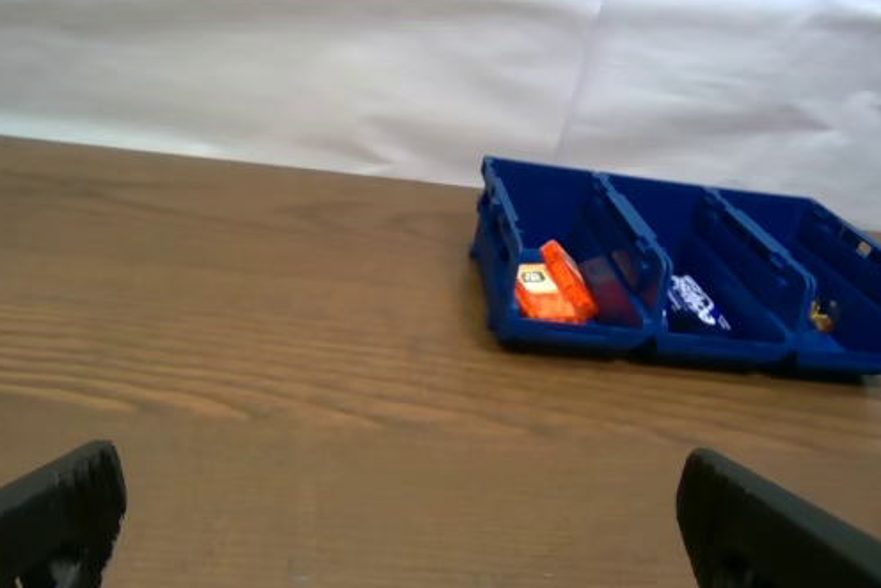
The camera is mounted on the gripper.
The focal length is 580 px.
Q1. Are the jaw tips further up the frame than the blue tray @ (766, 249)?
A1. No

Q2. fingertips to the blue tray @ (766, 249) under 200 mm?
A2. No

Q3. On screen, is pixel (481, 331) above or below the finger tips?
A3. Above

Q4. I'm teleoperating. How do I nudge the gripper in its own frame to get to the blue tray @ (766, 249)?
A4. Right 247 mm; down 94 mm; forward 313 mm

